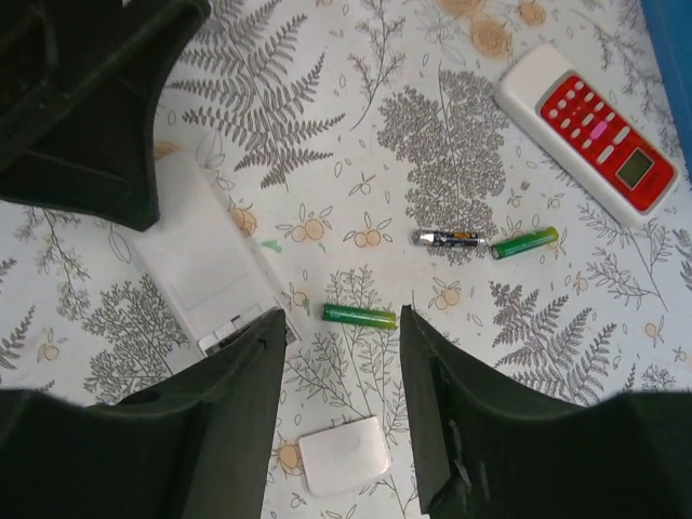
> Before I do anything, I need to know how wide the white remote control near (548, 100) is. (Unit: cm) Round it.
5
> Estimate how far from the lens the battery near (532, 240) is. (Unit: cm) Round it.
27
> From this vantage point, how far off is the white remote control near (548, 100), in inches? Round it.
11
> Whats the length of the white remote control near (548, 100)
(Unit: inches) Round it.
5
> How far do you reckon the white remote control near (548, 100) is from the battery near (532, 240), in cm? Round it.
9
